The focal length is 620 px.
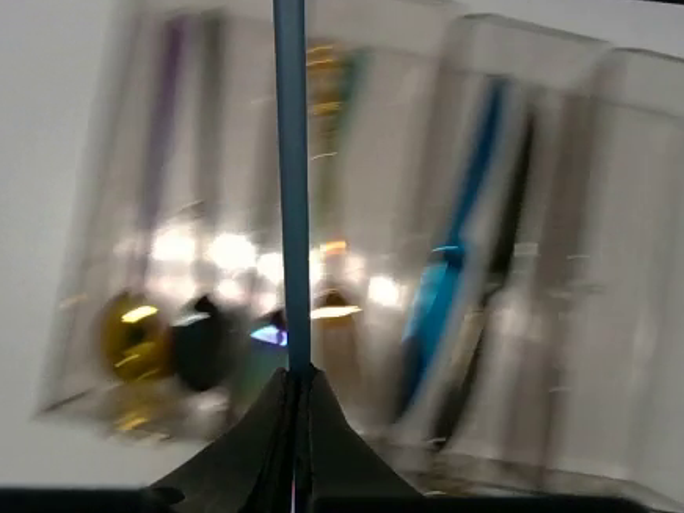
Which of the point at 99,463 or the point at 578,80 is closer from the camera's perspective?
the point at 99,463

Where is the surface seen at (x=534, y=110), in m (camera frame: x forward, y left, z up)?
(0.371, -0.113, 0.085)

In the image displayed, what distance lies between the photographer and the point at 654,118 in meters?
0.379

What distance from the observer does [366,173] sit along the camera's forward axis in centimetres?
35.8

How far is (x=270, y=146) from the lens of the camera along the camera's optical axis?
35.5cm

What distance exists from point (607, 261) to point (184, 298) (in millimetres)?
247

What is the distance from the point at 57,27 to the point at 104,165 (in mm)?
82

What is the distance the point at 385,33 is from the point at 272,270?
0.501ft

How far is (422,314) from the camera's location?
1.153ft

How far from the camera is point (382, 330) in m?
0.348

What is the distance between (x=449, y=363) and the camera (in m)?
0.350

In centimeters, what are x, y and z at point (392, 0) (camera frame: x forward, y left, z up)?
(37.3, -3.0, 14.8)

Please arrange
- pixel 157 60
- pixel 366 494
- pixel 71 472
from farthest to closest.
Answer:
1. pixel 157 60
2. pixel 71 472
3. pixel 366 494

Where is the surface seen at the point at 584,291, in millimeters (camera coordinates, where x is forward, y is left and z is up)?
(363, -142, -21)

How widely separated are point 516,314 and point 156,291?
0.206 m

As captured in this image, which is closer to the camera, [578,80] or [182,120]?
[182,120]

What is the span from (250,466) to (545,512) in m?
0.058

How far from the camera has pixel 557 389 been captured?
0.354 metres

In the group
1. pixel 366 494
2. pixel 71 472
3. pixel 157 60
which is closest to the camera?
pixel 366 494

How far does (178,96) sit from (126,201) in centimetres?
6.6

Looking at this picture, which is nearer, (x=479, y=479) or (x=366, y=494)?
(x=366, y=494)

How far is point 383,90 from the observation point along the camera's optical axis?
1.197ft

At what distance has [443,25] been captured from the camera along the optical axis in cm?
37.4
